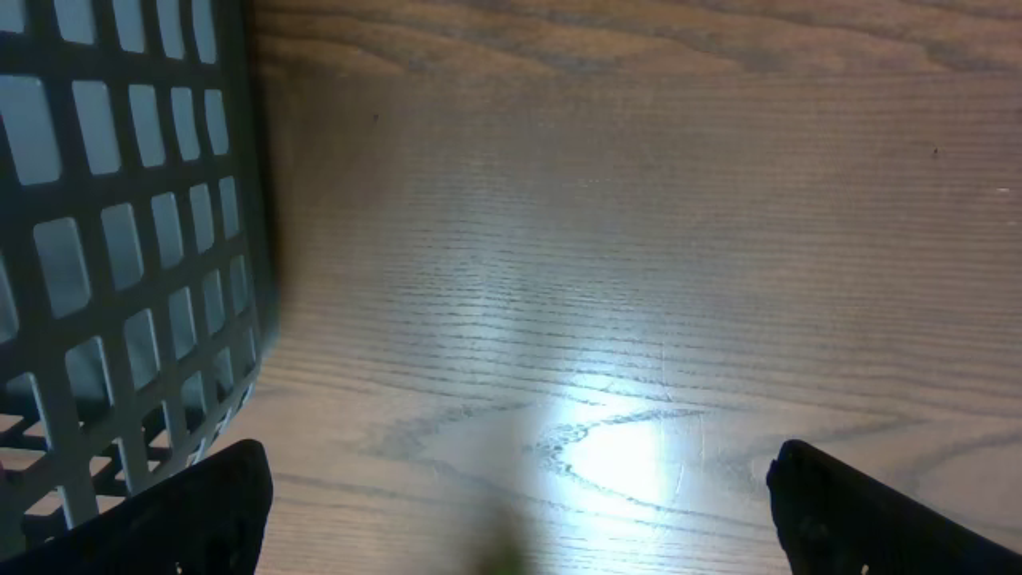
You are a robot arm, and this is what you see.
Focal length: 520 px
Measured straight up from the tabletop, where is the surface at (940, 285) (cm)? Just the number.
0.0
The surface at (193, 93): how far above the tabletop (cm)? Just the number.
7.0
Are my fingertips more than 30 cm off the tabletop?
No.
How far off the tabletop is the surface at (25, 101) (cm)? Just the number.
14.4
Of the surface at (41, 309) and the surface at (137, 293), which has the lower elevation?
surface at (137, 293)
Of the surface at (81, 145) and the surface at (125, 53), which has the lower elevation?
surface at (125, 53)
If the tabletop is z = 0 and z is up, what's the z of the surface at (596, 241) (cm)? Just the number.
0.0
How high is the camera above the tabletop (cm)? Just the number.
26.9
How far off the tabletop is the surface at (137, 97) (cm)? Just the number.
10.3
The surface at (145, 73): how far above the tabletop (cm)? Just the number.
9.7
